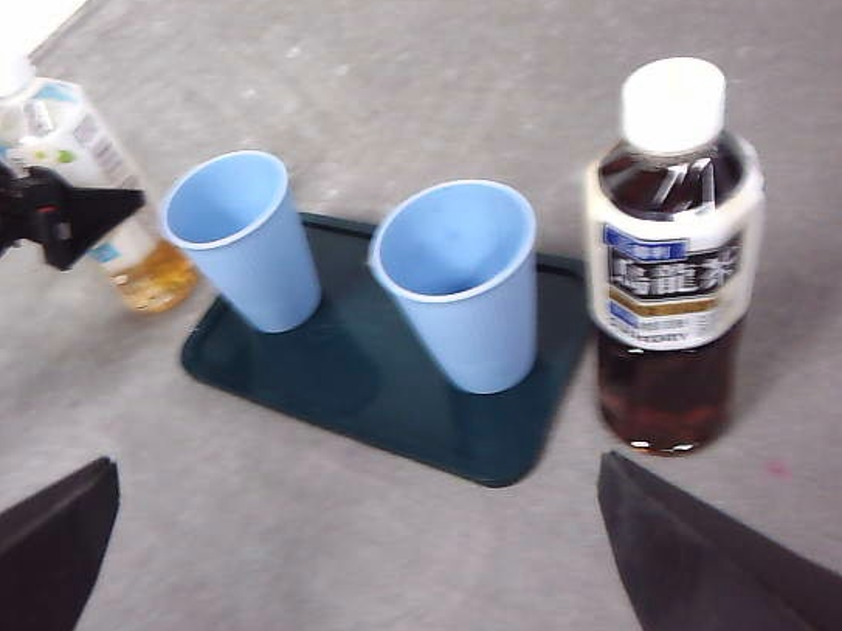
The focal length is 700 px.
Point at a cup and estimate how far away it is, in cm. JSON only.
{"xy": [455, 250], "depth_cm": 40.8}
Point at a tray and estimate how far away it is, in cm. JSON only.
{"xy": [351, 372], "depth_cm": 45.3}
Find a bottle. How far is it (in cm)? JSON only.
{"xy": [675, 196], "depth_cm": 24.1}
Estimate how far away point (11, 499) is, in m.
0.475
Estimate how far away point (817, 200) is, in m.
0.430
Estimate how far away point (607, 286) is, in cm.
28.4
